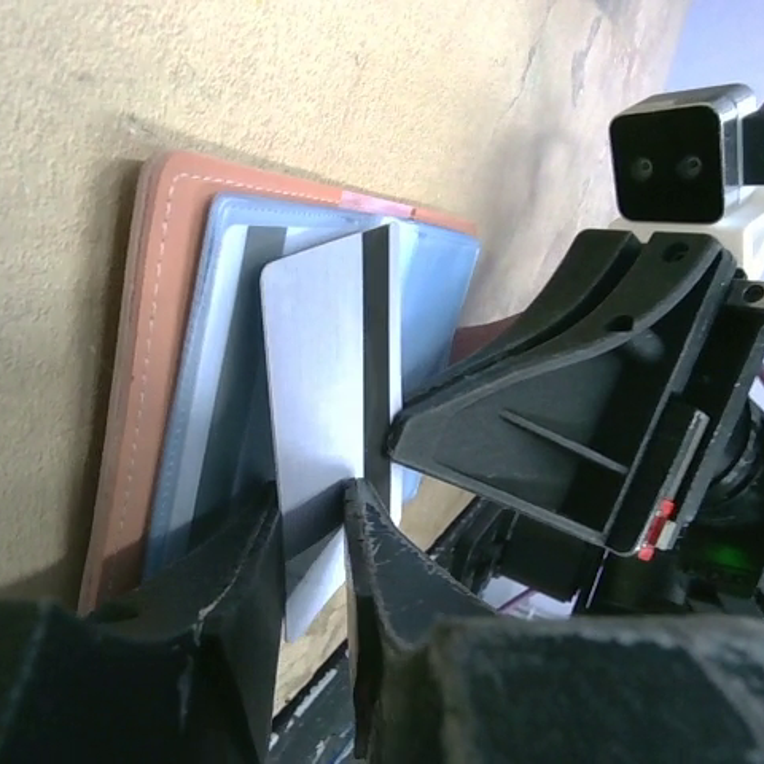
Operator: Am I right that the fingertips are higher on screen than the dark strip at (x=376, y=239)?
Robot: No.
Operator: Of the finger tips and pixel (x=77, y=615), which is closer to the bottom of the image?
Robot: Pixel (x=77, y=615).
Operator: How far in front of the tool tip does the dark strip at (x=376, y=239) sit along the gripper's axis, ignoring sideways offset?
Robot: Around 3.5 centimetres.
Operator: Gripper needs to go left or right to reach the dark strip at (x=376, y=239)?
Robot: Right.
